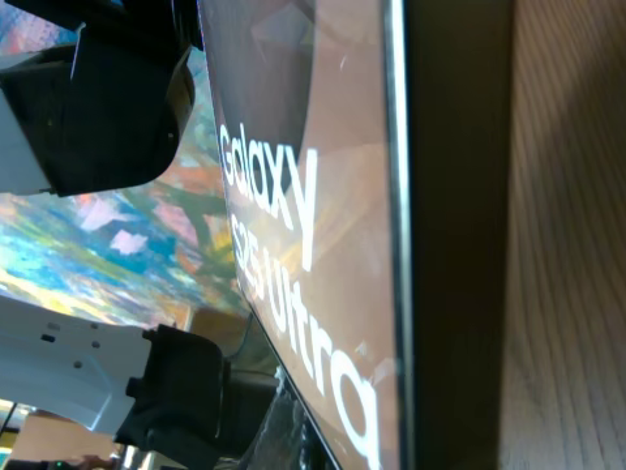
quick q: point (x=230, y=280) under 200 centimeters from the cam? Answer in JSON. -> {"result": true}
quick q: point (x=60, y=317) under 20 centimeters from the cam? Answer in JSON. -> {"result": false}
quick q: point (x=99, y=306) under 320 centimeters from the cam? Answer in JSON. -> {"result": true}
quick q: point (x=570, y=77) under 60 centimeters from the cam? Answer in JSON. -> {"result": true}
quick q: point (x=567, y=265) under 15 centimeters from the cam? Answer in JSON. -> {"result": false}
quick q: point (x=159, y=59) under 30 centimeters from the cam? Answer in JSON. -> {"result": true}
